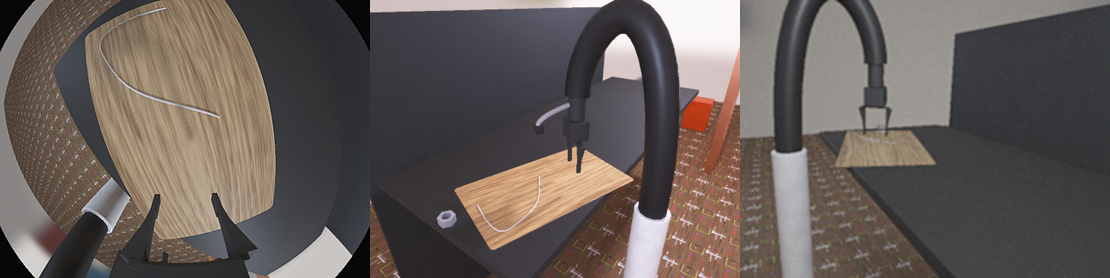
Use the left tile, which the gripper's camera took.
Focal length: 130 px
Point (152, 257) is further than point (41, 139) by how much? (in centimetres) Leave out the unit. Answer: 51.8
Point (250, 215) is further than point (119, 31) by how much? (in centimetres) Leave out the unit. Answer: 8.2
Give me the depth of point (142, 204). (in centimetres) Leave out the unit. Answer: 21.0
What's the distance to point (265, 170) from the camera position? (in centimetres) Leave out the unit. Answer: 19.9
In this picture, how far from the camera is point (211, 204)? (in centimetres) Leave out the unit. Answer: 21.1
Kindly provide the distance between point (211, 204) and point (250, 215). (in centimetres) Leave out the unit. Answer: 11.0
